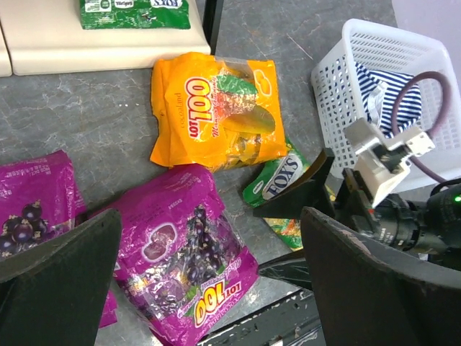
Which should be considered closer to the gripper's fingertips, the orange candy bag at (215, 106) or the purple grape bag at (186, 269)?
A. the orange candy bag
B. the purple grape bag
B.

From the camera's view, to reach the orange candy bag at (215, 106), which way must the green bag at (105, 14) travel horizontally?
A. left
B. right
B.

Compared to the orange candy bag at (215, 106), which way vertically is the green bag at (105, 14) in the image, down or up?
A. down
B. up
B.

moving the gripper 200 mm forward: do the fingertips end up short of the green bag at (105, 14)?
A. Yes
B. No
A.

